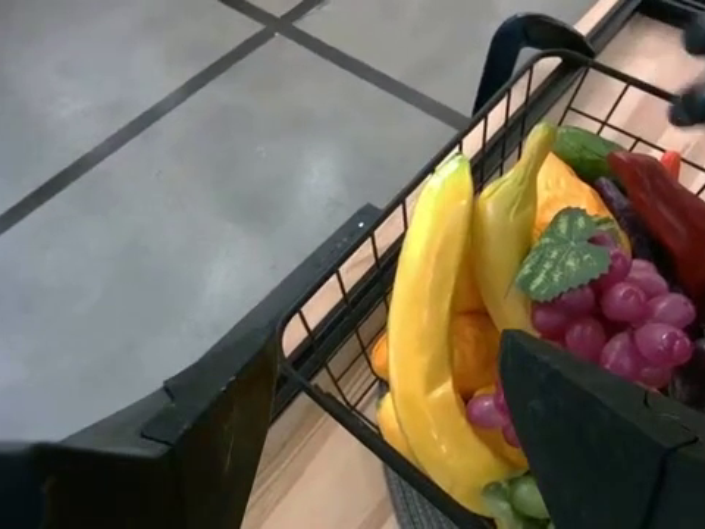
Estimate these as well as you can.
The red pepper at [676, 221] has a depth from the camera of 0.26 m.
Comparing how far point [47, 56] and point [511, 492] are from the camera, the nearer is point [511, 492].
The distance from the camera to point [435, 465] comes out to 0.24 m.
Comparing how far point [620, 460] and point [174, 359] are from the camera, the nearer is point [620, 460].
As the crow flies, point [620, 460] to the red pepper at [676, 221] is 0.24 m.
From the look of it, point [312, 110] is 1.65 m from the camera.
